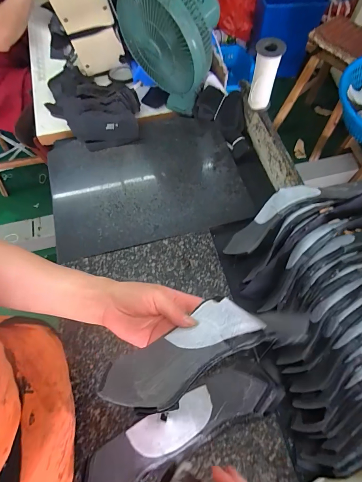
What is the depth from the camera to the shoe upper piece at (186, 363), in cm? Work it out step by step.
Edge pixels: (109, 402), (291, 312)
Actual size across the view ≈ 22.9 cm
Apparent size = √((291 - 109)² + (402 - 312)²) = 203 px
Focal length ≈ 290 px
Depth = focal length × actual size / apparent size = 290 × 22.9 / 203 = 32.7 cm
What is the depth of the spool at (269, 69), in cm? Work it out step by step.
Edge pixels: (274, 37), (252, 109)
Actual size across the view ≈ 17.0 cm
Apparent size = √((274 - 252)² + (109 - 37)²) = 75 px
Depth = focal length × actual size / apparent size = 290 × 17.0 / 75 = 65.7 cm
